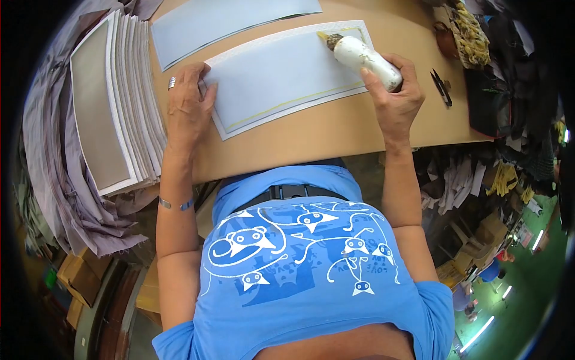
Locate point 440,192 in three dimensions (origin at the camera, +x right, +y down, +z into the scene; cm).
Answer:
(74.1, 2.0, 71.6)

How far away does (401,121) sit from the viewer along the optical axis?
7.11 inches

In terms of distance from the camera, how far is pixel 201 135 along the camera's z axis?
0.204 meters

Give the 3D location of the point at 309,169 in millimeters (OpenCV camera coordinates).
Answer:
(23, -30, 289)

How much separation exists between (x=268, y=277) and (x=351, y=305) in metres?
0.082

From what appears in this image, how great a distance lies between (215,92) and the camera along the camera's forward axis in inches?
8.28

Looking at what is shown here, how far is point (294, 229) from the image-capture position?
0.178 m

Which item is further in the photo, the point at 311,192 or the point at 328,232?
the point at 311,192

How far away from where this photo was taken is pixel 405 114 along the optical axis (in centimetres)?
17.2

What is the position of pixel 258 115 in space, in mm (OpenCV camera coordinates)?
(-53, -109, 254)

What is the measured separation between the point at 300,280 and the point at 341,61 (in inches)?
10.40

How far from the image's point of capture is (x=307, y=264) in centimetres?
16.0

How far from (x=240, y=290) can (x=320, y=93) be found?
27.6cm

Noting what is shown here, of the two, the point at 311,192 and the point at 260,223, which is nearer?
the point at 260,223

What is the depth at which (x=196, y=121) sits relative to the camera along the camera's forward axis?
18.7 centimetres

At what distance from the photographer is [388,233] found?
0.196m

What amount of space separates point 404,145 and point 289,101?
0.577 ft

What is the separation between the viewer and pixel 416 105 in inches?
6.35

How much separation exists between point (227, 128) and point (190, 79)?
0.102m

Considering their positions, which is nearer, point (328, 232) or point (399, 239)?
point (328, 232)

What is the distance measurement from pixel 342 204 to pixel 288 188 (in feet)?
0.269
